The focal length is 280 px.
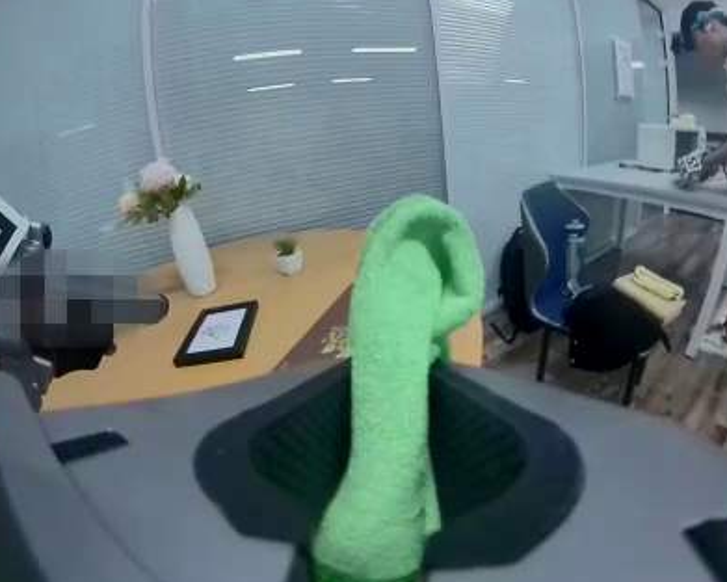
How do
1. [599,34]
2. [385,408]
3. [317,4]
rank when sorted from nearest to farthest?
[385,408] < [317,4] < [599,34]

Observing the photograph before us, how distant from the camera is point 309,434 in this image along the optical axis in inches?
3.32

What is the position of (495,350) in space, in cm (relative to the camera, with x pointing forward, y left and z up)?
(133.6, -64.6, -31.9)

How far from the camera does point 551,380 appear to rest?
1092 mm

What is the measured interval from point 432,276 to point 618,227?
2713 mm

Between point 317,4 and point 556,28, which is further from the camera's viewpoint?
point 556,28

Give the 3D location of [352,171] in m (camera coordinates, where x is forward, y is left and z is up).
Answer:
(1.003, 0.050, 0.448)

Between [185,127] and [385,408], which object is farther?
[185,127]

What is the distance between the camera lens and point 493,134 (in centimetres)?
109.8

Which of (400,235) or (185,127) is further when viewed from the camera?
(185,127)

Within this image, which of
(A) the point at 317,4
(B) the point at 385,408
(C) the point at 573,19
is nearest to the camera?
(B) the point at 385,408

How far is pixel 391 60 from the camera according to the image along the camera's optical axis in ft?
2.74

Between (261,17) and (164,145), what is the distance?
0.55 metres

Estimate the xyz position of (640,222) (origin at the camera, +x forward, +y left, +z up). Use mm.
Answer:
(1947, -2724, 525)

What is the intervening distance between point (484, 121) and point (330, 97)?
72.6 cm

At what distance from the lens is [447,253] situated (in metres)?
0.11

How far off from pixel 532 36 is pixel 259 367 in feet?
5.92

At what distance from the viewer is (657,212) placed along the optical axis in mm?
2068

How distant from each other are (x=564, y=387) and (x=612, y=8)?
2.65m

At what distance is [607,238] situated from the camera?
1.81 meters

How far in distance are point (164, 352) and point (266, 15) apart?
1.04m

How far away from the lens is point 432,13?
767mm

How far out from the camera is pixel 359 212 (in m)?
1.08
